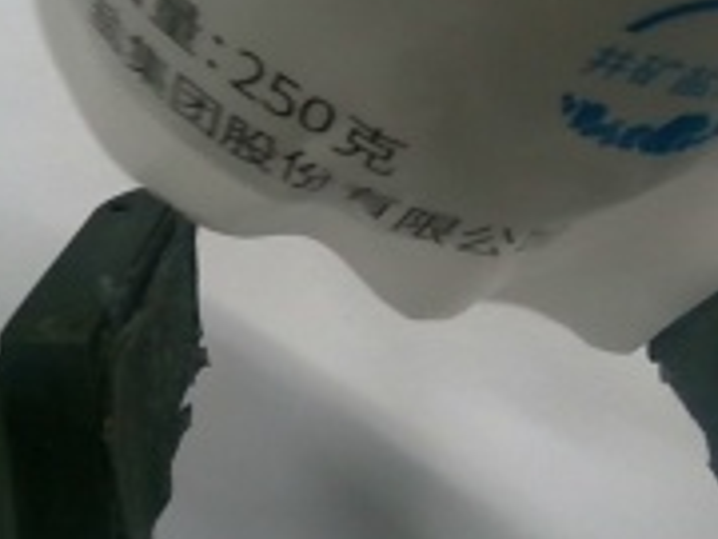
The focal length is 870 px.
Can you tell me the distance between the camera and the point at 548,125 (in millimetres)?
69

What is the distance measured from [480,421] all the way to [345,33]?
0.314 ft

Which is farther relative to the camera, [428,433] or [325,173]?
[428,433]

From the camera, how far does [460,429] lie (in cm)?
14.7

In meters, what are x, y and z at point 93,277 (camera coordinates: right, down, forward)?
(-0.024, 0.001, 0.078)

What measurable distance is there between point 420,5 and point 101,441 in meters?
0.042

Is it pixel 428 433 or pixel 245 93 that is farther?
pixel 428 433

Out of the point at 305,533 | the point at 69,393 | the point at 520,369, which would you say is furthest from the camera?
the point at 520,369

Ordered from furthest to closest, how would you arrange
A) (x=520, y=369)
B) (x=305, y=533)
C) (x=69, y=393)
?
(x=520, y=369) > (x=305, y=533) > (x=69, y=393)

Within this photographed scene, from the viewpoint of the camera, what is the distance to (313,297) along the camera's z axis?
163mm

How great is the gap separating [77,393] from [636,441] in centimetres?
10.5

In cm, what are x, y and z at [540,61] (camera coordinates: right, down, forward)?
(1.4, -1.6, 6.4)

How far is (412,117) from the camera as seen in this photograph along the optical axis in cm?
6.9

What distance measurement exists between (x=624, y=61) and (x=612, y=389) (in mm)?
99

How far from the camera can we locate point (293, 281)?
0.542 ft

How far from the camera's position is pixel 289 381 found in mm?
151

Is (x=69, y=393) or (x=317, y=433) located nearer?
(x=69, y=393)

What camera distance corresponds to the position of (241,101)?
72mm

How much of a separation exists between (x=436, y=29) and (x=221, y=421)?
97 millimetres

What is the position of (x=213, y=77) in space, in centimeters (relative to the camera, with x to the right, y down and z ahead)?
(-1.2, -1.6, 7.2)

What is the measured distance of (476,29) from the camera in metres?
0.063

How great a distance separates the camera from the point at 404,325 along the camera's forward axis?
160mm

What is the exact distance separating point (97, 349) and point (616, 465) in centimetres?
10.0
